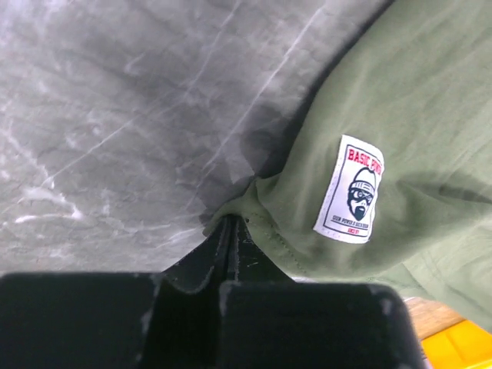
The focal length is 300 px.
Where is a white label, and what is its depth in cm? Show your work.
Location: (346, 218)
Edge pixels: (339, 240), (369, 143)
Apparent span = sqrt((369 - 339)^2 + (240 - 143)^2) = 102 px
True span ≈ 4.9 cm
Depth = focal length * true span / apparent span = 300 * 4.9 / 102 = 14.4 cm
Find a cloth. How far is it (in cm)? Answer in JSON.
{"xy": [409, 92], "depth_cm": 12.5}
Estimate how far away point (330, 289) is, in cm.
3.3
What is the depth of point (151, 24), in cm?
8.3
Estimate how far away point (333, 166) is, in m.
0.13
